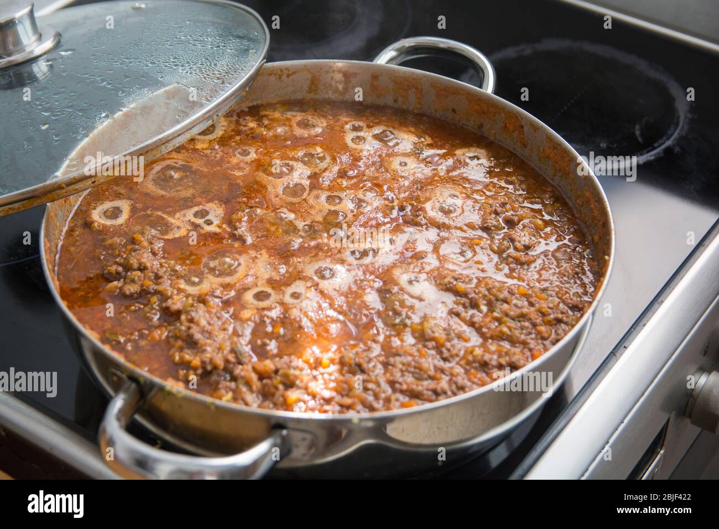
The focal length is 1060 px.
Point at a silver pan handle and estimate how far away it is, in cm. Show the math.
Pixel: (171, 462)
Edges: (99, 435), (270, 466)
Size in pixels = sqrt((270 - 99)**2 + (466 - 435)**2) = 174 px
Actual size ~ 8.2 cm
Distance = focal length * actual size / size in pixels = 1060 * 8.2 / 174 = 50.0 cm
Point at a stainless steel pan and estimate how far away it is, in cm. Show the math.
Pixel: (348, 430)
Edges: (119, 473), (542, 124)
Size in pixels = sqrt((542 - 119)**2 + (473 - 124)**2) = 548 px
Actual size ~ 28.3 cm
Distance = focal length * actual size / size in pixels = 1060 * 28.3 / 548 = 54.7 cm
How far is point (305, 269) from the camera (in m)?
0.663
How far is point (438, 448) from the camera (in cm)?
54.8
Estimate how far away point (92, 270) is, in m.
0.663
